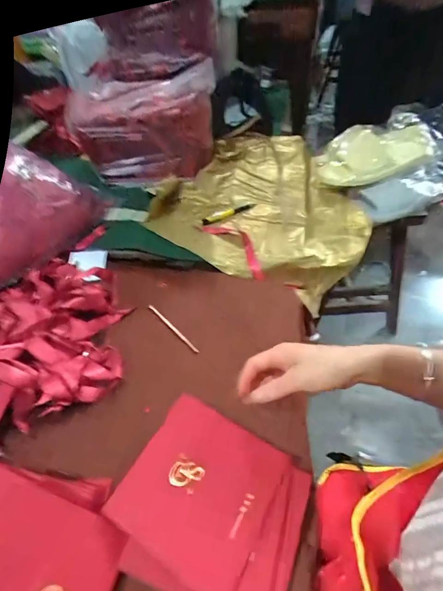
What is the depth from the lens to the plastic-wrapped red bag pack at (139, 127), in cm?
70.8
